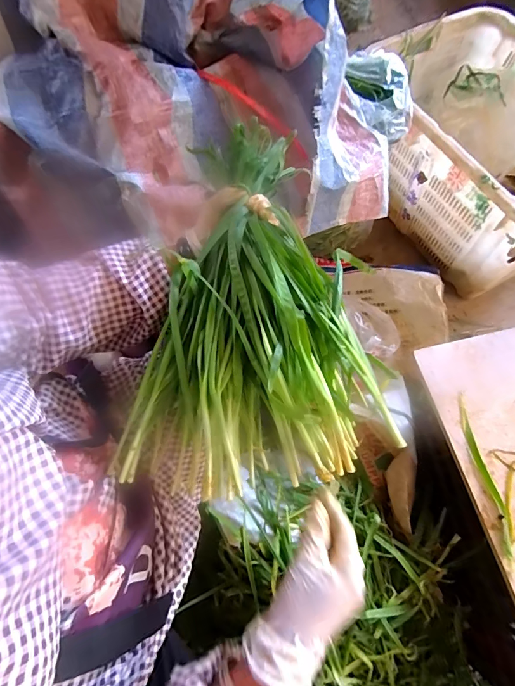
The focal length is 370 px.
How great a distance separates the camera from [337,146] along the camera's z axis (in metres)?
0.718

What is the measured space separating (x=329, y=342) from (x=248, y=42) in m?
0.696

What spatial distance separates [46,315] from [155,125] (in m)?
0.433

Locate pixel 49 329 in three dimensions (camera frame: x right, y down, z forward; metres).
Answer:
(-0.213, -0.015, 0.387)

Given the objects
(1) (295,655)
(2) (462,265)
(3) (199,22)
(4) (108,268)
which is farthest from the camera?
(2) (462,265)

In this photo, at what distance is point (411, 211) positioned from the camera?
3.368 ft

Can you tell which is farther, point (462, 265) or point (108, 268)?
point (462, 265)

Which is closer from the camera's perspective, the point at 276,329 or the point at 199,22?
the point at 276,329

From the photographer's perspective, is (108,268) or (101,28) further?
(101,28)

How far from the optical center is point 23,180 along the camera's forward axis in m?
0.648

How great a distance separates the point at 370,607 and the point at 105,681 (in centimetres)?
39.1

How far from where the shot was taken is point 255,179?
1.509 feet

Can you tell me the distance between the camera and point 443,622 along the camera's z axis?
0.662 m

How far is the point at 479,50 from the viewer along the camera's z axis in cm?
105.2

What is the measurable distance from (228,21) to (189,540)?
3.208ft

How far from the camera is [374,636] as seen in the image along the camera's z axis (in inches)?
21.40

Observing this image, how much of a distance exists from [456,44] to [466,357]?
101.2 cm

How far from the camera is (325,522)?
14.09 inches

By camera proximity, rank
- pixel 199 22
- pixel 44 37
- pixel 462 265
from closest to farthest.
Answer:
pixel 44 37
pixel 199 22
pixel 462 265

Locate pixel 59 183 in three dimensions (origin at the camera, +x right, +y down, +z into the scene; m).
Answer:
(-0.335, -0.272, 0.633)

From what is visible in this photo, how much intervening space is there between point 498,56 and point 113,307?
130.8 centimetres

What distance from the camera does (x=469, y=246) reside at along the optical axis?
90.7 centimetres

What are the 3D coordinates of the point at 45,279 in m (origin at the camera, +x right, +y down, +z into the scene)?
(-0.225, -0.068, 0.399)
